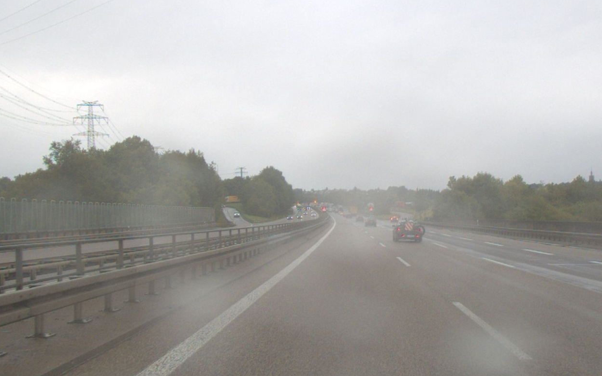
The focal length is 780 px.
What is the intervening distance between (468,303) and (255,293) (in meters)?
4.77

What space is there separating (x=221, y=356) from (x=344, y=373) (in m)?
1.67

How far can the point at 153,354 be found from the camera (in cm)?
933

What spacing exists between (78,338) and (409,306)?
249 inches

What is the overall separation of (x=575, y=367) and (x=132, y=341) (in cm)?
548

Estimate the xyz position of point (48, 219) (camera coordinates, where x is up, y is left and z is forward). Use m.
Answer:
(-2.52, 21.09, 67.56)

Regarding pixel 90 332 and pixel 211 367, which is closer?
pixel 211 367

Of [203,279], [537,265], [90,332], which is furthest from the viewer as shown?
[537,265]

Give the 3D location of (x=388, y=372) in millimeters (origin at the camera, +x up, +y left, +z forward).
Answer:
(-1835, -903, 8041)

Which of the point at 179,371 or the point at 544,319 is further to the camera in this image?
the point at 544,319

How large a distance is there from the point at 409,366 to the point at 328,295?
8.20 m

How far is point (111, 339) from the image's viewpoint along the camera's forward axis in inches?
387

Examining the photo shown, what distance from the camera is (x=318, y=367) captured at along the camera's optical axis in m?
8.31

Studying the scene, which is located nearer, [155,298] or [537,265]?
[155,298]

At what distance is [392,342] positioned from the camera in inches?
387

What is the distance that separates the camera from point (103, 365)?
853 centimetres

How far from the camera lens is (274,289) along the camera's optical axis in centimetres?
1792

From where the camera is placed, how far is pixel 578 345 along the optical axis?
9760 mm

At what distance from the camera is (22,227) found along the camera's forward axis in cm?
6274

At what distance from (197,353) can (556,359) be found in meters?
4.17

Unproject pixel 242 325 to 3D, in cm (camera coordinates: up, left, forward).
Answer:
(-194, 86, 1159)

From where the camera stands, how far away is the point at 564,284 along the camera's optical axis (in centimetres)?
1905

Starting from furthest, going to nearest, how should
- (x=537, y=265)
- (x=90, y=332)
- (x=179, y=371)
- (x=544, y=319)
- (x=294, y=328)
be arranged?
(x=537, y=265), (x=544, y=319), (x=294, y=328), (x=90, y=332), (x=179, y=371)
